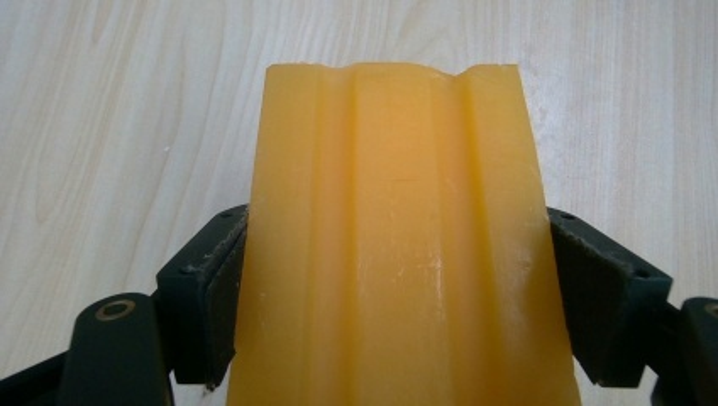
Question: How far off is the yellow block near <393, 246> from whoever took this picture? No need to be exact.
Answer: Approx. 0.08 m

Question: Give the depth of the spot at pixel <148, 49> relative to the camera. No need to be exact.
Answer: Approx. 0.20 m

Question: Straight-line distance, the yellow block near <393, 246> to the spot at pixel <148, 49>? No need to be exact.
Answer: Approx. 0.20 m

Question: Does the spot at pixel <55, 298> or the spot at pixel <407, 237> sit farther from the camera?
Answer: The spot at pixel <55, 298>

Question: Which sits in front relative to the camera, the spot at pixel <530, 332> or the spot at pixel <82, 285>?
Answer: The spot at pixel <530, 332>

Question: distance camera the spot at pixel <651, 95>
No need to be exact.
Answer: Approx. 0.20 m

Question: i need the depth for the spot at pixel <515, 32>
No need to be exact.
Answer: Approx. 0.20 m

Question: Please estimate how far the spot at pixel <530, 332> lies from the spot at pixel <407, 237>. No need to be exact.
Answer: Approx. 0.03 m

